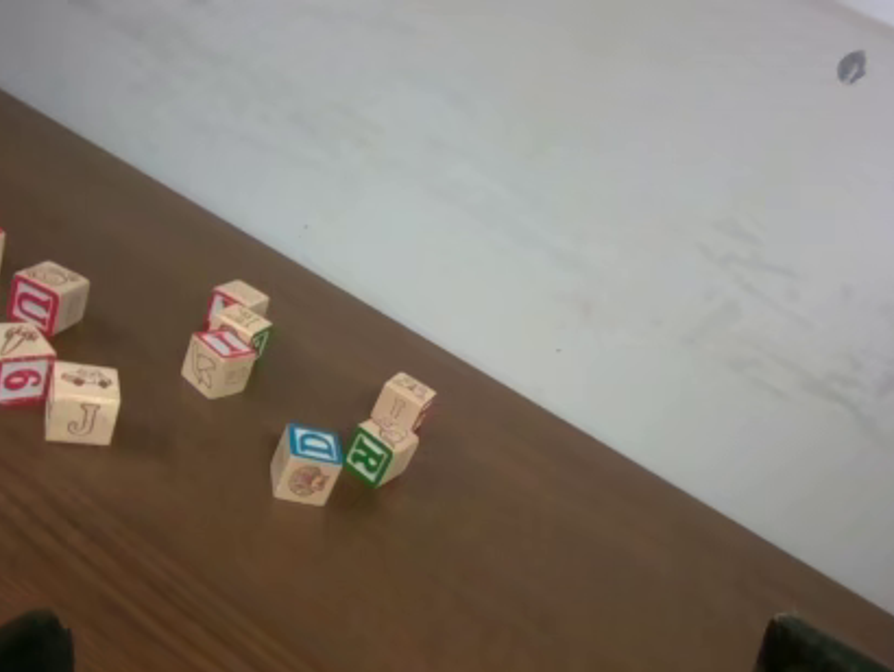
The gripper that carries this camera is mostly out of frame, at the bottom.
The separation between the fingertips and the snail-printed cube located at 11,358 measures 32 cm.
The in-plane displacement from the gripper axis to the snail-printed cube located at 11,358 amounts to 20 cm to the left and 6 cm down.
